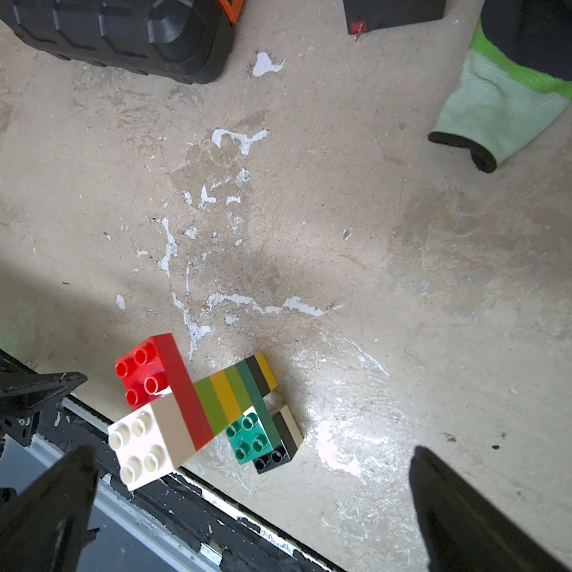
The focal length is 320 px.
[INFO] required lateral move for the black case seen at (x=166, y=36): left
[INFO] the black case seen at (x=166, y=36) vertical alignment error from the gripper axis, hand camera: up by 5.4 inches
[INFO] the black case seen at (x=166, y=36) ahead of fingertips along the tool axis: 10.0 inches
